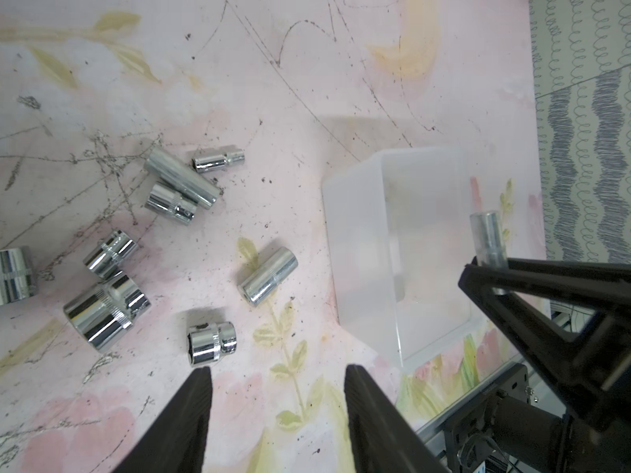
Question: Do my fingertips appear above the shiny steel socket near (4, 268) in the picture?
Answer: no

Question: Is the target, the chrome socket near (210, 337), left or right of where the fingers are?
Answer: left

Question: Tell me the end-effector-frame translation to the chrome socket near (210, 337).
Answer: 1.7 inches to the left, 1.8 inches down, 2.5 inches forward

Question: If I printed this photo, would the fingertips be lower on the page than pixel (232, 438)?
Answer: no

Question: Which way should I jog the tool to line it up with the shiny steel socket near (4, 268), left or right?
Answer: left

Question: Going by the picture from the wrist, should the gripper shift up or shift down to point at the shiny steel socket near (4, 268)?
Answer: up

